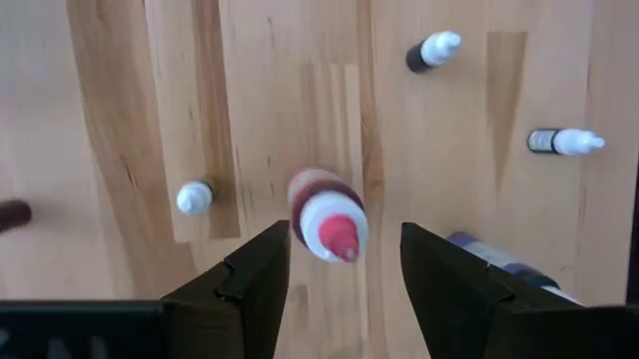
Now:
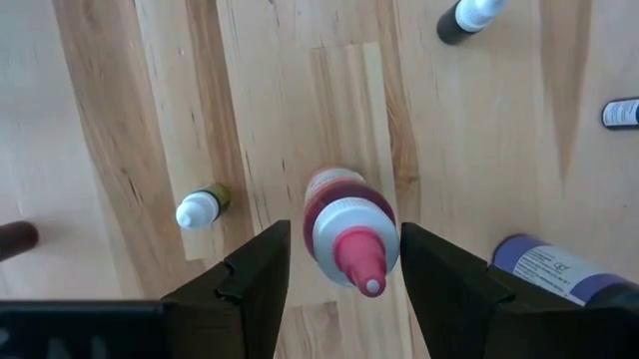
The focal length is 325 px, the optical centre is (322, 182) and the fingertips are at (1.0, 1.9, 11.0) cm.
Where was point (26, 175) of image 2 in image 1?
[24, 156]
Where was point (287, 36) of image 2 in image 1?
[280, 51]
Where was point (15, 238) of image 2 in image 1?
[8, 216]
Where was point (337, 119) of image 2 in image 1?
[319, 126]
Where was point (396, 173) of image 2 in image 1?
[365, 176]
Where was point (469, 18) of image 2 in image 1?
[431, 56]
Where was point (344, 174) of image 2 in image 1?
[325, 174]
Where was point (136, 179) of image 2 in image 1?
[133, 166]
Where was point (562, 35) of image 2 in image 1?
[502, 75]
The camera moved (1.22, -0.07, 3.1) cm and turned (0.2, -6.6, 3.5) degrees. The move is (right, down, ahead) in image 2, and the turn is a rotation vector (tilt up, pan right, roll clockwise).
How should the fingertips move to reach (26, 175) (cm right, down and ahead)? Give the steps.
Match in image 1: (24, 156)
Lens distortion: small
With the camera's turn undone = (24, 156) rotated by (-0.2, 6.6, -3.5) degrees = (86, 175)
Parallax in x = 86 − 26 = 60 px
Pixels from centre = 86 − 322 = -236 px
Depth = (focal length × move right − pixels from centre × move ahead) ÷ parallax = (325 × 1.22 − (-236) × 3.1) ÷ 60 = (396.5 − (-731.6)) ÷ 60 = 1128.1 ÷ 60 = 18.8 cm
Right of the camera ≈ -17.4 cm
Down from the camera ≈ -0.5 cm
From the fingertips = (right, down, depth) − fingertips = (-17.4, -0.5, 18.8) − (1.0, 1.9, 11.0) = (-18.4, -2.4, 7.8) cm
If I closed now, would that point be between the fingertips? no
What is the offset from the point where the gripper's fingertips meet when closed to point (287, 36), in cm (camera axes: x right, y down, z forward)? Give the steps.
Match in image 1: (280, 51)
Lens distortion: small
With the camera's turn undone = (280, 51) rotated by (-0.2, 6.6, -3.5) degrees = (310, 55)
Parallax in x = 310 − 287 = 23 px
Pixels from centre = 310 − 322 = -12 px
Depth = (focal length × move right − pixels from centre × move ahead) ÷ parallax = (325 × 1.22 − (-12) × 3.1) ÷ 23 = (396.5 − (-37.2)) ÷ 23 = 433.7 ÷ 23 = 18.9 cm
Right of the camera ≈ -2.1 cm
Down from the camera ≈ -8.6 cm
From the fingertips = (right, down, depth) − fingertips = (-2.1, -8.6, 18.9) − (1.0, 1.9, 11.0) = (-3.1, -10.5, 7.9) cm
If I closed now, would that point be between the fingertips? no
